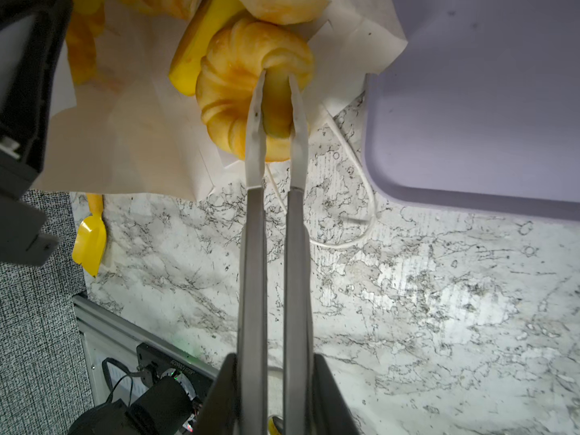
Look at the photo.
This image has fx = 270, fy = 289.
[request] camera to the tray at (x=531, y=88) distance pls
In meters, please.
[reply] That's 0.156 m.
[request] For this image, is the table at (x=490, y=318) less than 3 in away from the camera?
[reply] no
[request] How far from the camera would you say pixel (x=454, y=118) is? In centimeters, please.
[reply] That's 17.5 cm.
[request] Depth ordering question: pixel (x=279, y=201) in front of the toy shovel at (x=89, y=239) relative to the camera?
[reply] yes
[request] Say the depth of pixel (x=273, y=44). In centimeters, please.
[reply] Maybe 13.9 cm.
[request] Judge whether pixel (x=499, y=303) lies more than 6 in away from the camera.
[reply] yes
